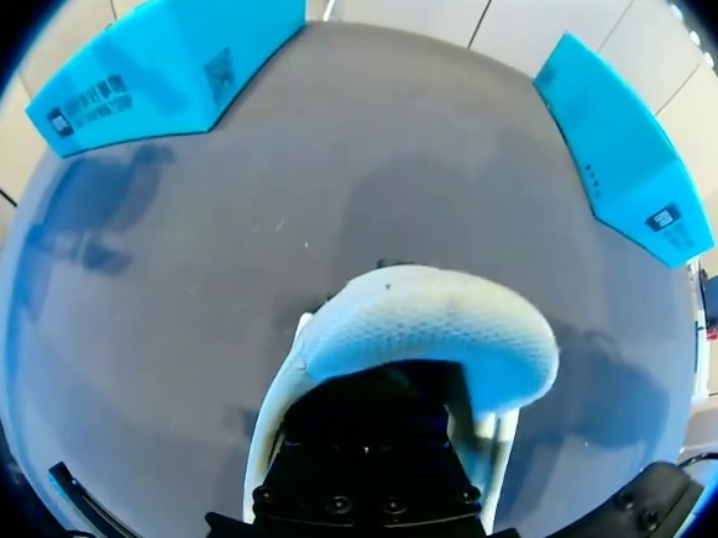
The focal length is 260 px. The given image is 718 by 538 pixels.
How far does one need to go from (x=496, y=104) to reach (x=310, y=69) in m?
0.223

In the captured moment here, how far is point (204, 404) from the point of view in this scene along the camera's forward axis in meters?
0.121

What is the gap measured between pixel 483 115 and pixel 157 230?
1.076 feet

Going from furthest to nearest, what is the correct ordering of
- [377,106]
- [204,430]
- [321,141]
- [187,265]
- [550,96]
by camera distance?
1. [550,96]
2. [377,106]
3. [321,141]
4. [187,265]
5. [204,430]

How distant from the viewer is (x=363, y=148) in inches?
7.38

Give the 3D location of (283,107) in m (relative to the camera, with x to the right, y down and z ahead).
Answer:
(-0.069, -0.147, 0.197)

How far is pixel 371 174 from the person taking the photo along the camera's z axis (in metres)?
0.180

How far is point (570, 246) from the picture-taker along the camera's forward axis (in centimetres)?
18.4

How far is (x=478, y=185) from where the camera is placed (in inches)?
7.44

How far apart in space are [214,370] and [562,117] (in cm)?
48.6

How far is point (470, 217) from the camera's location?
0.582ft

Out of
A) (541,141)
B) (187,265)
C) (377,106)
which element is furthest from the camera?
(541,141)

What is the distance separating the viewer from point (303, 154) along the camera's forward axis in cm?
18.0

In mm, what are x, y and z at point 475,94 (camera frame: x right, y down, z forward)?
(138, -214, 241)

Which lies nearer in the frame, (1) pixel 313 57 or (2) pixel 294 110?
(2) pixel 294 110

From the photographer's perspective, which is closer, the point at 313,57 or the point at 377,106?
the point at 377,106

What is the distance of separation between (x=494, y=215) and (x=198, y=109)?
0.260 m

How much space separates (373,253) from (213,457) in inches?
6.62

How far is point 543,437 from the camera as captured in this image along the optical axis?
0.426 ft

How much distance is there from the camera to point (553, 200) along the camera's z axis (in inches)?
7.83

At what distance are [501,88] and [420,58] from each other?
12.1 centimetres

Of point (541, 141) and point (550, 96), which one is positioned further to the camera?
point (550, 96)

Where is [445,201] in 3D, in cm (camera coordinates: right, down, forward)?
(6.3, -5.0, 17.9)
